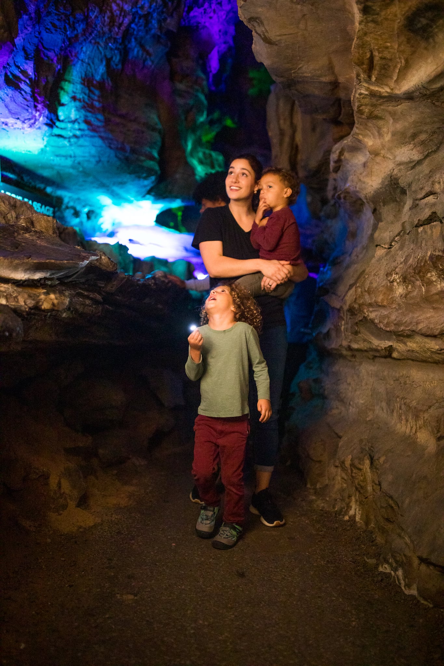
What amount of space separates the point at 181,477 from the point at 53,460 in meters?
1.14

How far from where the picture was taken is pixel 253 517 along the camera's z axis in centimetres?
294

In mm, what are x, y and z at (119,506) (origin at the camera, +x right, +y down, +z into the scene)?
(-702, 1183, 2947)

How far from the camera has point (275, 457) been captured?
2.93 m

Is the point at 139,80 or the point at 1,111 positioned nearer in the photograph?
the point at 1,111

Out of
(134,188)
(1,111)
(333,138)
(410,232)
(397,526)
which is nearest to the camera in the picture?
(397,526)

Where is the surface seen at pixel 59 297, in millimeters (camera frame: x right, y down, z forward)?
(-919, -201, 2432)

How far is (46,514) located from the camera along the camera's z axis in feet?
8.43

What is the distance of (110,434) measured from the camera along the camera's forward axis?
3.70 meters

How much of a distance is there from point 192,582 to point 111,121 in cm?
428

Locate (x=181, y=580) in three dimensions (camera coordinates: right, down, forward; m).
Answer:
(-0.20, 1.24, 2.15)

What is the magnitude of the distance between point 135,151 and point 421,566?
4647 mm

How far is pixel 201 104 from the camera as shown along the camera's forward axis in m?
5.65

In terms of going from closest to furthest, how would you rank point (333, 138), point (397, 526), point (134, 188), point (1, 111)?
1. point (397, 526)
2. point (1, 111)
3. point (333, 138)
4. point (134, 188)

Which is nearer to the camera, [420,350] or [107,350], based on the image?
[420,350]

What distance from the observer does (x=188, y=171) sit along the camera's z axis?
18.8ft

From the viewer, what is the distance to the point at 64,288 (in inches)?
100

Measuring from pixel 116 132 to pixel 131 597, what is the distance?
428 centimetres

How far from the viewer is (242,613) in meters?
1.94

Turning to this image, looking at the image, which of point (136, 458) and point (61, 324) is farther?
point (136, 458)

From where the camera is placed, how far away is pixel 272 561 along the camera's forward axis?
2.38m

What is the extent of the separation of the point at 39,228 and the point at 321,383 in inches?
107

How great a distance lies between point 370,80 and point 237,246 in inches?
49.4
